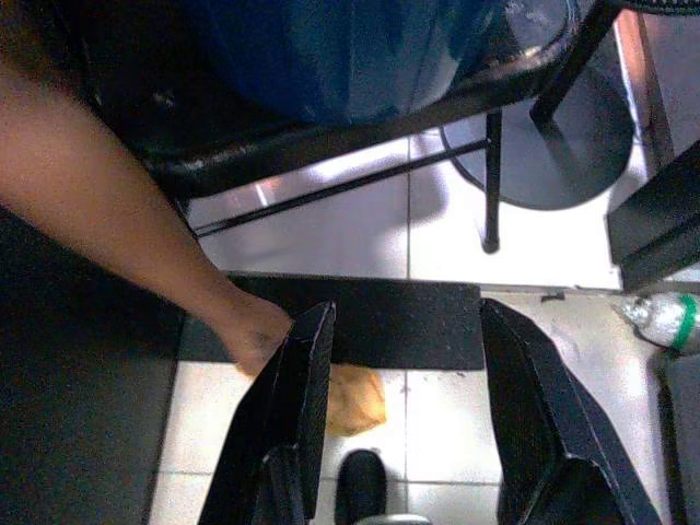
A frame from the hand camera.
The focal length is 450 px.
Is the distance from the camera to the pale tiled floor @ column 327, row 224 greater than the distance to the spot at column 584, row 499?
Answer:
Yes
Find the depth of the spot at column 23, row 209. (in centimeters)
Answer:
26.6 cm from the camera.
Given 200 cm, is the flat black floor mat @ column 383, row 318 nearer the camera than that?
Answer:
Yes
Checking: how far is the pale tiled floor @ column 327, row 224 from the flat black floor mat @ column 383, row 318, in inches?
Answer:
roughly 6.8 in
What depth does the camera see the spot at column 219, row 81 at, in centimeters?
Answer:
34.0 cm from the camera.
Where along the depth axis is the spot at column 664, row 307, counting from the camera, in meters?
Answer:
The depth is 0.651 m.
